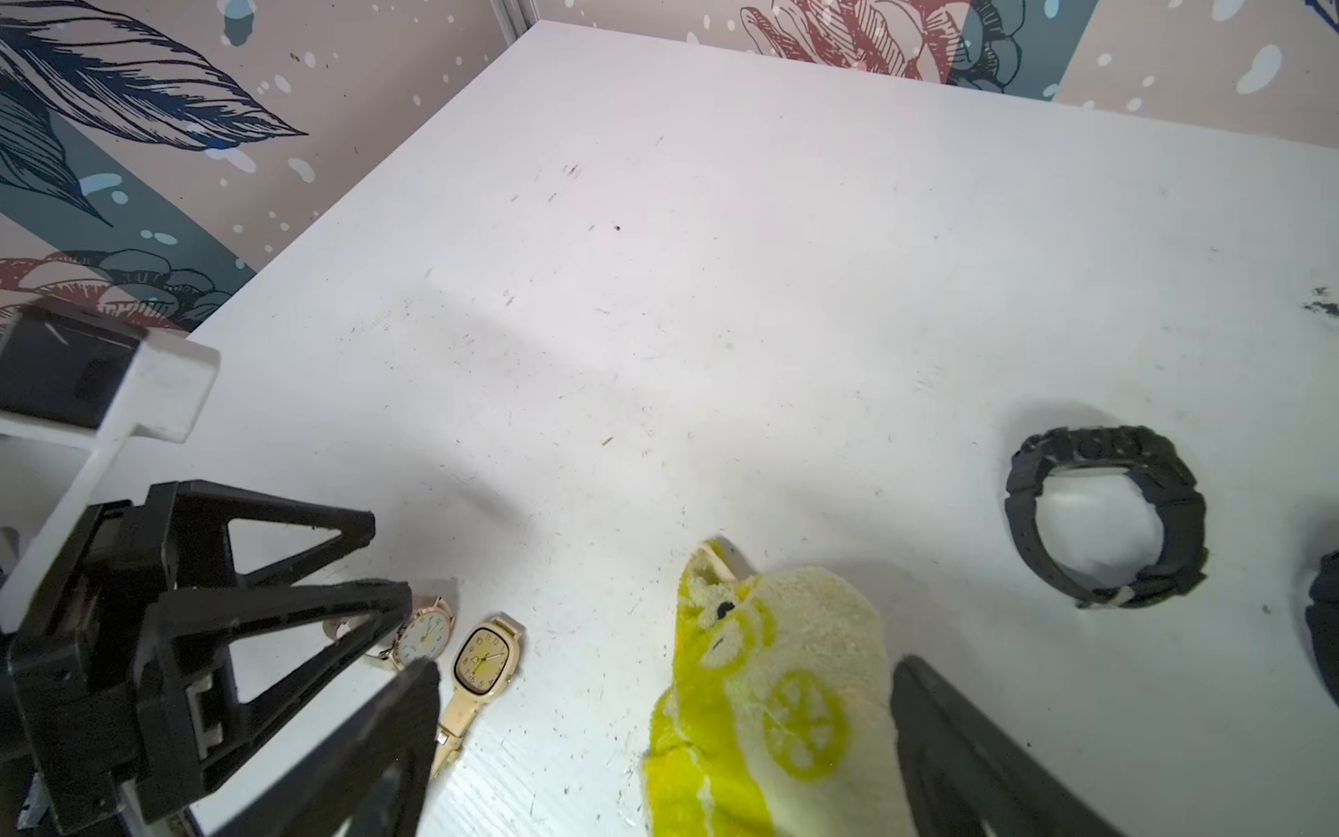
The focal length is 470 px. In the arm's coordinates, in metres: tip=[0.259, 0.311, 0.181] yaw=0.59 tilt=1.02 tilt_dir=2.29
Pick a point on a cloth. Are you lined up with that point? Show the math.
Cloth: at (782, 695)
Spot straight below the gripper: (719, 698)
Gap right in the image ~ 0.024 m
Gap up in the image ~ 0.001 m
Image right, in the arm's axes = (cos(yaw), sin(yaw)) = (cos(0.59), sin(0.59)) = (0.831, 0.556)
Image up, in the arm's axes = (-sin(yaw), cos(yaw)) = (-0.556, 0.831)
Move = gap right * image right + gap up * image up = 0.024 * (0.831, 0.556) + 0.001 * (-0.556, 0.831) = (0.019, 0.014) m
Target = tip + move = (0.259, 0.311) + (0.019, 0.014) = (0.278, 0.325) m
Length of the move = sqrt(0.019**2 + 0.014**2) = 0.024 m
Lined up (within 0.02 m)? 0.024 >= 0.02, so no
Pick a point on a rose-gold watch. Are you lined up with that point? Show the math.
Rose-gold watch: at (428, 630)
Spot straight below the gripper: (719, 698)
Gap right in the image ~ -0.167 m
Gap up in the image ~ 0.031 m
Image right, in the arm's axes = (cos(yaw), sin(yaw)) = (cos(0.59), sin(0.59)) = (0.831, 0.556)
Image up, in the arm's axes = (-sin(yaw), cos(yaw)) = (-0.556, 0.831)
Move = gap right * image right + gap up * image up = -0.167 * (0.831, 0.556) + 0.031 * (-0.556, 0.831) = (-0.156, -0.067) m
Target = tip + move = (0.259, 0.311) + (-0.156, -0.067) = (0.103, 0.244) m
Length of the move = sqrt((-0.156)**2 + (-0.067)**2) = 0.170 m
Lined up (within 0.02 m)? 0.170 >= 0.02, so no
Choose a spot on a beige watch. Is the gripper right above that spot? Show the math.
Beige watch: at (486, 664)
Spot straight below the gripper: (719, 698)
Gap right in the image ~ -0.132 m
Gap up in the image ~ 0.016 m
Image right, in the arm's axes = (cos(yaw), sin(yaw)) = (cos(0.59), sin(0.59)) = (0.831, 0.556)
Image up, in the arm's axes = (-sin(yaw), cos(yaw)) = (-0.556, 0.831)
Move = gap right * image right + gap up * image up = -0.132 * (0.831, 0.556) + 0.016 * (-0.556, 0.831) = (-0.119, -0.060) m
Target = tip + move = (0.259, 0.311) + (-0.119, -0.060) = (0.140, 0.251) m
Length of the move = sqrt((-0.119)**2 + (-0.060)**2) = 0.133 m
Lined up (within 0.02 m)? 0.133 >= 0.02, so no
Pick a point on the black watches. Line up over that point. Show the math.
Black watches: at (1101, 445)
Spot straight below the gripper: (719, 698)
Gap right in the image ~ 0.179 m
Gap up in the image ~ 0.096 m
Image right, in the arm's axes = (cos(yaw), sin(yaw)) = (cos(0.59), sin(0.59)) = (0.831, 0.556)
Image up, in the arm's axes = (-sin(yaw), cos(yaw)) = (-0.556, 0.831)
Move = gap right * image right + gap up * image up = 0.179 * (0.831, 0.556) + 0.096 * (-0.556, 0.831) = (0.095, 0.179) m
Target = tip + move = (0.259, 0.311) + (0.095, 0.179) = (0.354, 0.490) m
Length of the move = sqrt(0.095**2 + 0.179**2) = 0.203 m
Lined up to begin with (within 0.02 m)? 0.203 >= 0.02, so no
